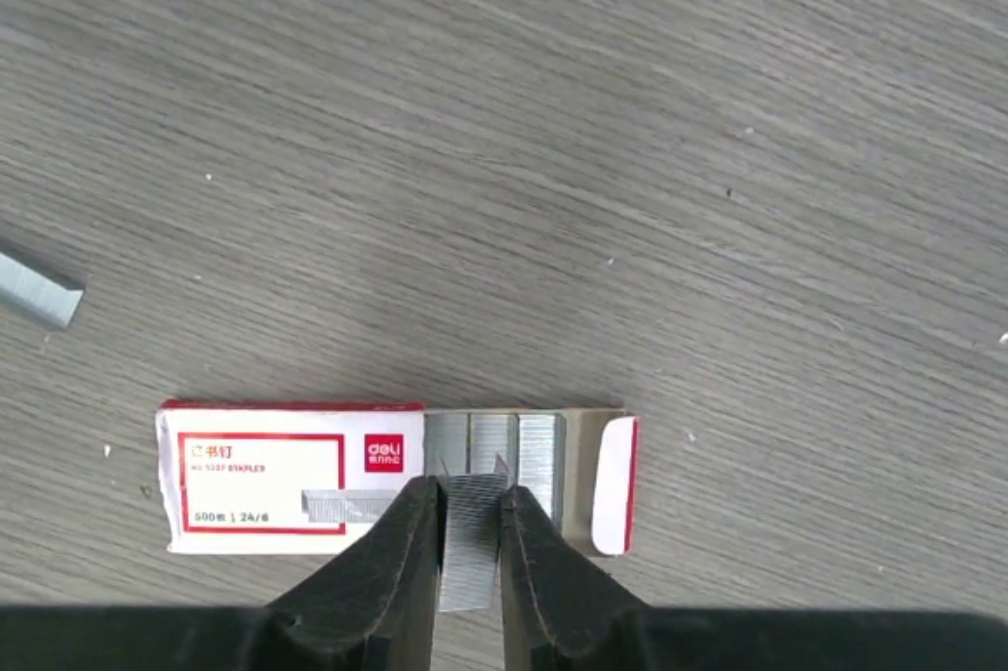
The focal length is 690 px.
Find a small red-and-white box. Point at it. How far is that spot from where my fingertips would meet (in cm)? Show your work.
Where the fingertips would meet: at (467, 500), depth ≈ 14.9 cm
Small red-and-white box: at (243, 466), depth ≈ 17.4 cm
Ahead = object depth - fingertip depth = 17.4 - 14.9 = 2.5 cm
Right of the fingertips ≈ -5.8 cm
Down from the fingertips ≈ -0.6 cm
Distance = sqrt(ahead^2 + right^2 + down^2) = sqrt(2.5^2 + (-5.8)^2 + (-0.6)^2) = 6.3 cm
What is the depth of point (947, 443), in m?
0.191
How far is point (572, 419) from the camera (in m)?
0.187
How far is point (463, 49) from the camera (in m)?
0.172
